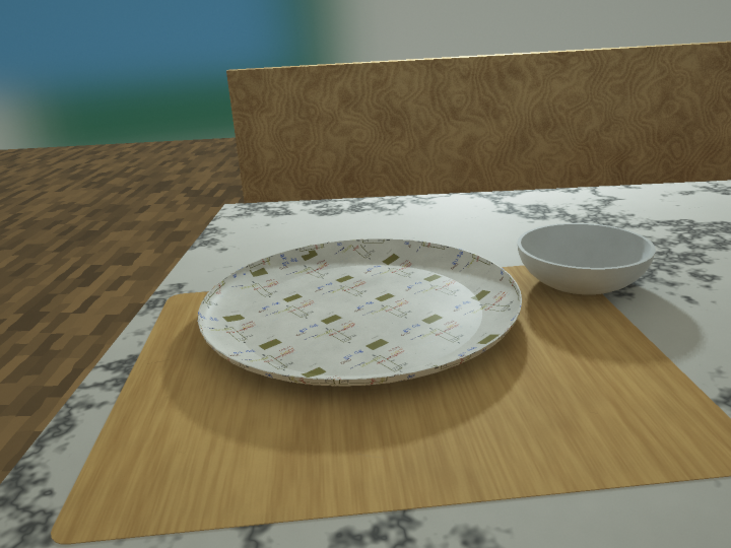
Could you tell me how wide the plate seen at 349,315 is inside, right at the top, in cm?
25.8 cm.
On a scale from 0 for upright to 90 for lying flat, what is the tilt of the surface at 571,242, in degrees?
31 degrees.
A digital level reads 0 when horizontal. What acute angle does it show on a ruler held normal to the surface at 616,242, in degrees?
22 degrees.
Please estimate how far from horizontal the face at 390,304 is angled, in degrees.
0 degrees.
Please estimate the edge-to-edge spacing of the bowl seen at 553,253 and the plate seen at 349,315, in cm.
1.7 cm.
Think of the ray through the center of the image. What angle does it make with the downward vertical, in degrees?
67 degrees.
